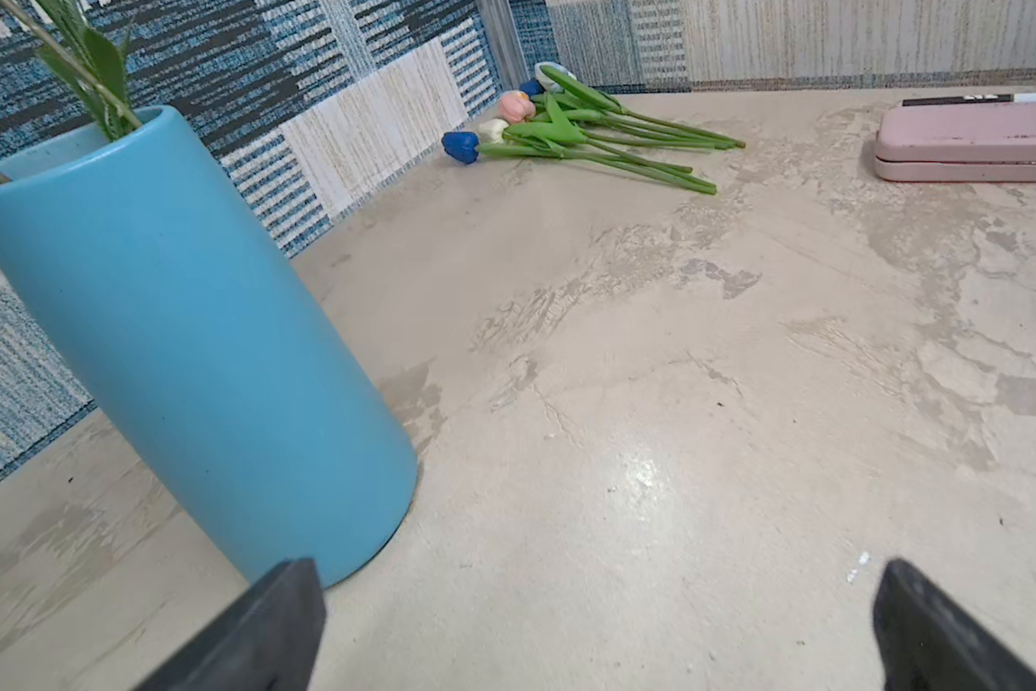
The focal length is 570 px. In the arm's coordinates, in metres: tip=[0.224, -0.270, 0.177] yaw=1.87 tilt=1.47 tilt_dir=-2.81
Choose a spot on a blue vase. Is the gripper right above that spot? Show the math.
Blue vase: pixel (172, 305)
Spot straight below the gripper: below the image
Gap right in the image ≈ -0.159 m
Gap up in the image ≈ 0.125 m
Image right, in the arm's axes = (cos(yaw), sin(yaw)) = (cos(1.87), sin(1.87)) = (-0.295, 0.956)
Image up, in the arm's axes = (-sin(yaw), cos(yaw)) = (-0.956, -0.295)
Move = gap right · image right + gap up · image up = -0.159 · (-0.295, 0.956) + 0.125 · (-0.956, -0.295) = (-0.073, -0.189) m
Target = tip + move = (0.224, -0.270) + (-0.073, -0.189) = (0.151, -0.459) m
Distance to move = √((-0.073)² + (-0.189)²) = 0.203 m
Lined up (within 0.02 m)? 0.203 ≥ 0.02, so no
